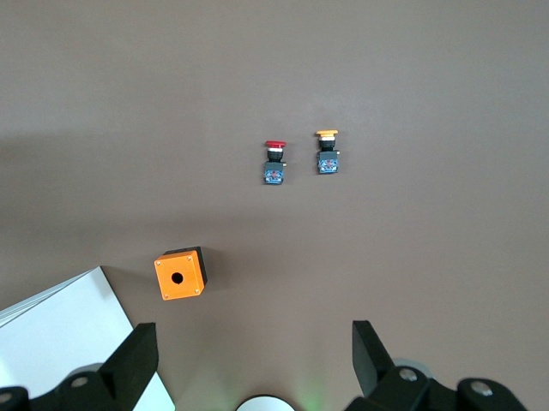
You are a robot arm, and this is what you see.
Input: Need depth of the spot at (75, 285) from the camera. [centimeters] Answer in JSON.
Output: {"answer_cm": 57.4}
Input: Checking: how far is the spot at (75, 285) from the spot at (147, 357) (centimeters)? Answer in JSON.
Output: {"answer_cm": 53.2}
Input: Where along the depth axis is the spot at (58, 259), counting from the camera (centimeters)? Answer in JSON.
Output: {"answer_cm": 66.9}
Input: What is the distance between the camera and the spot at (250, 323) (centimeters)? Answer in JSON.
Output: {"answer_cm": 68.4}
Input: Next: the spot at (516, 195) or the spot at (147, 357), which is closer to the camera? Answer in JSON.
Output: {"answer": "spot at (147, 357)"}
